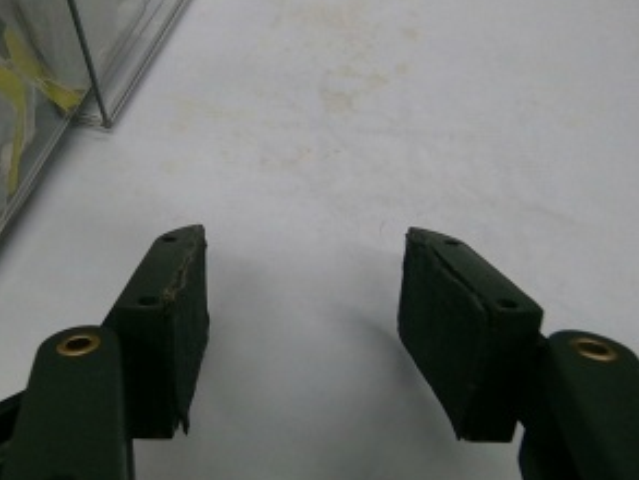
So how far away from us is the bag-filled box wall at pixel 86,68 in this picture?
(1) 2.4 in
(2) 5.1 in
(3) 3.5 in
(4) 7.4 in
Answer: 2
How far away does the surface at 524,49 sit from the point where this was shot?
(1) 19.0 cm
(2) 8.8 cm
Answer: 1
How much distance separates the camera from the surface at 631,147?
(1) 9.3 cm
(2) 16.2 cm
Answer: 2
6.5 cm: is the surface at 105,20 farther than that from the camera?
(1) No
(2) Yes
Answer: 2
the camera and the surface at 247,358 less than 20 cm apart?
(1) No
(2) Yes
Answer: 2
